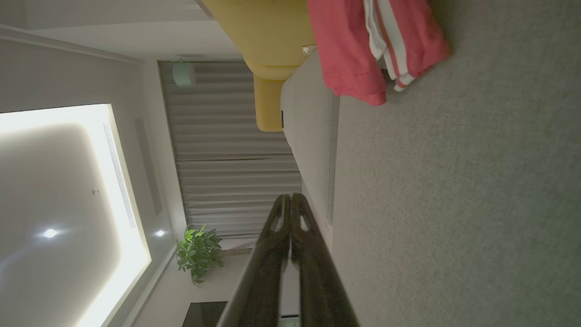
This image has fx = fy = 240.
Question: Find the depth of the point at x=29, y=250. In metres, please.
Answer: 1.689 metres.

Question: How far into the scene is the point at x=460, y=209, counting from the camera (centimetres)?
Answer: 14.1 centimetres.

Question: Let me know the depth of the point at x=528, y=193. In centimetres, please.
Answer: 10.5 centimetres.

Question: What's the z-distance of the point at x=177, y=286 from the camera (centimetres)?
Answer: 318.0 centimetres.

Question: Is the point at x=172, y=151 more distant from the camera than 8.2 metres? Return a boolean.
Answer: False

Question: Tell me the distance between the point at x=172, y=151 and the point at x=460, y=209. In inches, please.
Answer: 164.5 inches.

